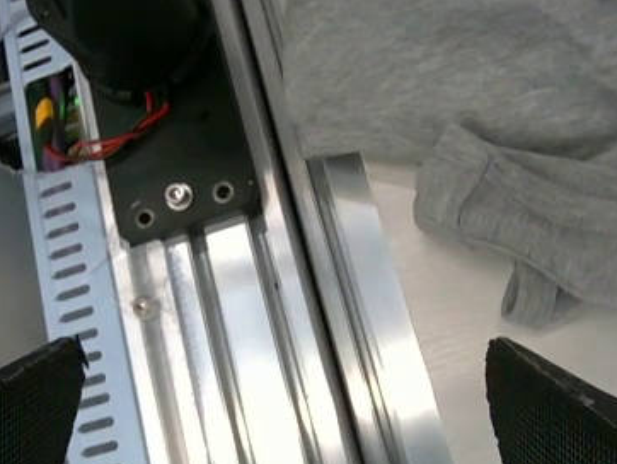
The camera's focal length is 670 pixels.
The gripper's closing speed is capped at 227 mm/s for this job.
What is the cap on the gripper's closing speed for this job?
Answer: 227 mm/s
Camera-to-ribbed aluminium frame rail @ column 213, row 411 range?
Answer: Approx. 0.299 meters.
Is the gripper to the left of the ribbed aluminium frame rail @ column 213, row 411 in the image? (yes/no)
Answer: No.
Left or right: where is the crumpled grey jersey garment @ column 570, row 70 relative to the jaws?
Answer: Right.
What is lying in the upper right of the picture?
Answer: Crumpled grey fabric, like a garment
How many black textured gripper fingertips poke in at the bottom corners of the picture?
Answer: Two gripper fingertips are visible.
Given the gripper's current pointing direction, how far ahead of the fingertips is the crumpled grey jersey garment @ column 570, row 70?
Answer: Approx. 0.137 meters.
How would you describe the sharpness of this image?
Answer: Slightly soft and a bit grainy
